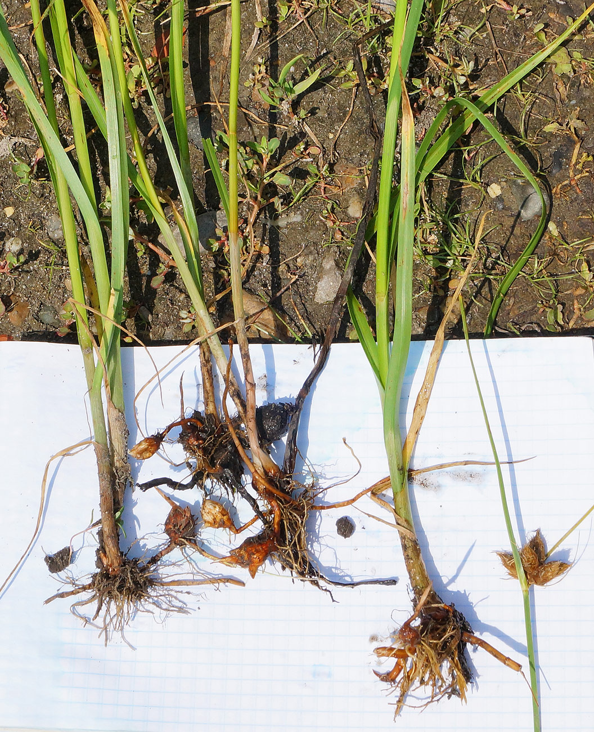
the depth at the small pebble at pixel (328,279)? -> About 320 millimeters
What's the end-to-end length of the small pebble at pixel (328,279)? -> About 22 millimeters
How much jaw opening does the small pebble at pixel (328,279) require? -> About 10 millimeters
